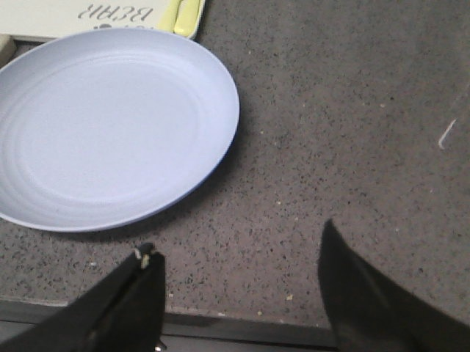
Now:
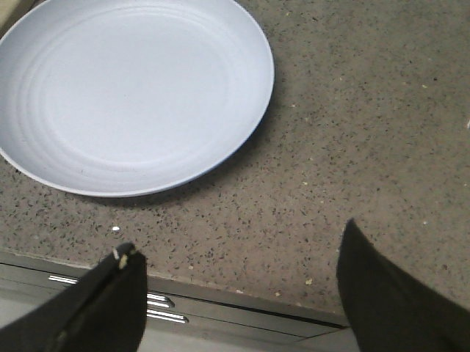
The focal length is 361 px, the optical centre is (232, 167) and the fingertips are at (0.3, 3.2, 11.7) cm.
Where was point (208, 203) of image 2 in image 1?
[185, 230]
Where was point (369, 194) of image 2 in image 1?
[340, 208]
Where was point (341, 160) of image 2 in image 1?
[311, 178]
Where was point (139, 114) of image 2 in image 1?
[113, 152]
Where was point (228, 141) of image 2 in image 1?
[201, 168]
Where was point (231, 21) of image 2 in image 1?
[197, 62]
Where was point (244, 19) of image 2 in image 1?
[208, 59]
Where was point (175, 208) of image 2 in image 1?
[153, 238]
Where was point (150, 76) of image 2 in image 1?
[124, 117]
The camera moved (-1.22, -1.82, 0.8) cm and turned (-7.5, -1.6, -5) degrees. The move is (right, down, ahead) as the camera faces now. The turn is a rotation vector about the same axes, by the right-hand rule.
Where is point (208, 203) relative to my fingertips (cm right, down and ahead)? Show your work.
Match in image 1: (185, 230)
Lens distortion: small
Corrected for the turn = (185, 230) rotated by (7.5, 1.6, 5) degrees = (193, 178)
Parallax in y = 178 − 203 = -25 px
Pixels from centre = 178 − 167 = 11 px
Depth = (focal length × move down − pixels from centre × move ahead) ÷ parallax = (361 × (-1.82) − 11 × 0.8) ÷ (-25) = (-657.02 − 8.8) ÷ (-25) = -665.82 ÷ (-25) = 26.6 cm
Right of the camera = (x − centre x) × depth ÷ focal length = (208 − 232) × 26.6 ÷ 361 = -1.8 cm
Down from the camera = (y − centre y) × depth ÷ focal length = (203 − 167) × 26.6 ÷ 361 = 2.7 cm
From the fingertips = (right, down, depth) − fingertips = (-1.8, 2.7, 26.6) − (0.3, 3.2, 11.7) = (-2.1, -0.5, 14.9) cm
If I closed now, would that point be between the fingertips? no
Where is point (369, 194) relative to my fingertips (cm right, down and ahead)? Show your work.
Match in image 1: (340, 208)
Lens distortion: small
Corrected for the turn = (340, 208) rotated by (7.5, 1.6, 5) degrees = (348, 170)
Parallax in y = 170 − 194 = -24 px
Pixels from centre = 170 − 167 = 3 px
Depth = (focal length × move down − pixels from centre × move ahead) ÷ parallax = (361 × (-1.82) − 3 × 0.8) ÷ (-24) = (-657.02 − 2.4) ÷ (-24) = -659.42 ÷ (-24) = 27.5 cm
Right of the camera = (x − centre x) × depth ÷ focal length = (369 − 232) × 27.5 ÷ 361 = 10.4 cm
Down from the camera = (y − centre y) × depth ÷ focal length = (194 − 167) × 27.5 ÷ 361 = 2.1 cm
From the fingertips = (right, down, depth) − fingertips = (10.4, 2.1, 27.5) − (0.3, 3.2, 11.7) = (10.1, -1.1, 15.8) cm
If I closed now, would that point be between the fingertips? no
